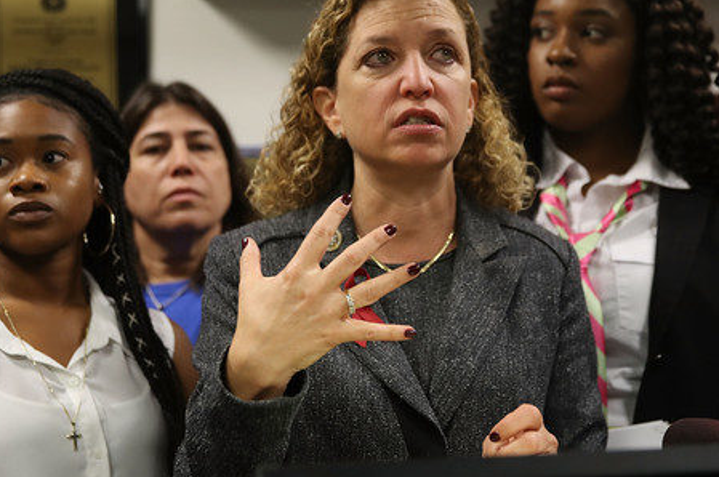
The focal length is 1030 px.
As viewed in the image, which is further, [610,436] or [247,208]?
[247,208]

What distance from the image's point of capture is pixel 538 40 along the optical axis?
225 centimetres

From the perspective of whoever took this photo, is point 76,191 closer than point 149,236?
Yes

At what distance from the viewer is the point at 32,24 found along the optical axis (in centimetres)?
307

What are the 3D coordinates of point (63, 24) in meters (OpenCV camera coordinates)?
(-0.88, -0.64, 3.08)

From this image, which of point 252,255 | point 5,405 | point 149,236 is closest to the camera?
point 252,255

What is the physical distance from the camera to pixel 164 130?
271 centimetres

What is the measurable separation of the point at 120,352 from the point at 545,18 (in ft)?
3.78

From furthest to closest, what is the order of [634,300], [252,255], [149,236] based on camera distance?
[149,236], [634,300], [252,255]

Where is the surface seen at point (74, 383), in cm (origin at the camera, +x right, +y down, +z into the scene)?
(-47, 24, 170)

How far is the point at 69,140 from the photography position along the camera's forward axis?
179cm

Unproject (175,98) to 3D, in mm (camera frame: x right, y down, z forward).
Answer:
(-500, -381, 2797)

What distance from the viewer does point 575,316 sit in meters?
1.69

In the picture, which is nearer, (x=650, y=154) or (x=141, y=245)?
(x=650, y=154)

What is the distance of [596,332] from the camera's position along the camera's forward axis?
2.01 meters

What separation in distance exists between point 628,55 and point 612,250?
446 millimetres

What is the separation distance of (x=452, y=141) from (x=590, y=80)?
67 cm

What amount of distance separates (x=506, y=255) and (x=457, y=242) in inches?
3.4

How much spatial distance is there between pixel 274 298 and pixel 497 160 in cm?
72

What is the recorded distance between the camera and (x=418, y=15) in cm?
164

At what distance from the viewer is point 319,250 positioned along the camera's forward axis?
4.12 ft

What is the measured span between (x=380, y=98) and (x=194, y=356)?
49 cm

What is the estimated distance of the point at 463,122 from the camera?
5.43 feet
